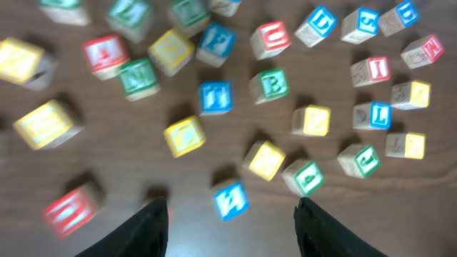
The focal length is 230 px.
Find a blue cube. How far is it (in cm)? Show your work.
Location: (216, 91)
Opposite edges: (215, 80), (217, 114)
Apparent span = sqrt((217 - 215)**2 + (114 - 80)**2) = 34 px
Actual span ~ 3.5 cm
Depth = focal length * actual span / apparent span = 230 * 3.5 / 34 = 23.7 cm
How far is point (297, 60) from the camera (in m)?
0.298
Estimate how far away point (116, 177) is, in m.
0.243
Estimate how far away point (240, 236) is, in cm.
27.1
